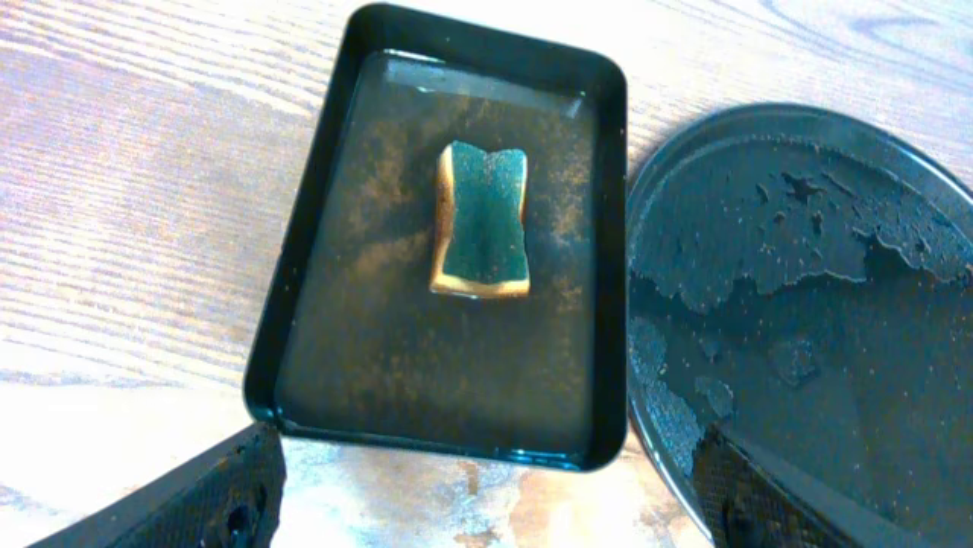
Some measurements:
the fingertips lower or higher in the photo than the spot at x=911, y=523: higher
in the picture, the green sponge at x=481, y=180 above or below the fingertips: above
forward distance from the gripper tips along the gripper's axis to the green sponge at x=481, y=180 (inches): 8.5
